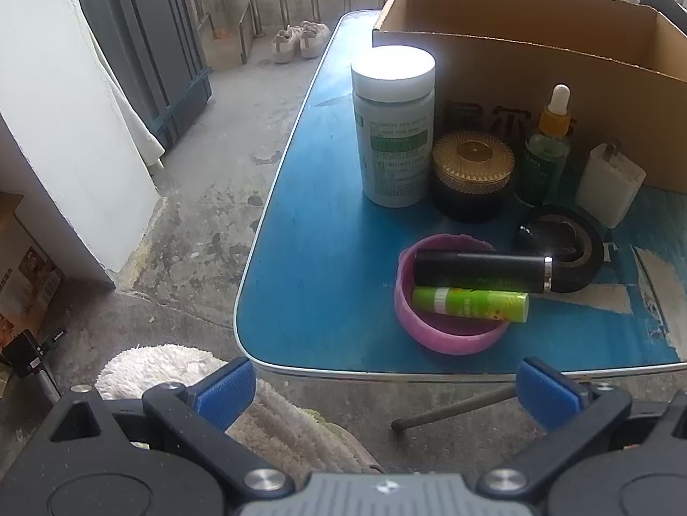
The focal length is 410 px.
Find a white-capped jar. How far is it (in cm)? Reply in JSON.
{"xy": [393, 123], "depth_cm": 23.5}
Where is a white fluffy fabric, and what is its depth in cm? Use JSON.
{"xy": [163, 368], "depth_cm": 24.0}
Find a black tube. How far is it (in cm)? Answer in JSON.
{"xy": [483, 270], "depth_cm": 21.3}
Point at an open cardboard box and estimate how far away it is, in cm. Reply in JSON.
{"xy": [590, 107], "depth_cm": 25.8}
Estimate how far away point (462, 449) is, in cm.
61.2
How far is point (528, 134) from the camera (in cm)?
29.0
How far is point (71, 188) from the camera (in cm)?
65.0
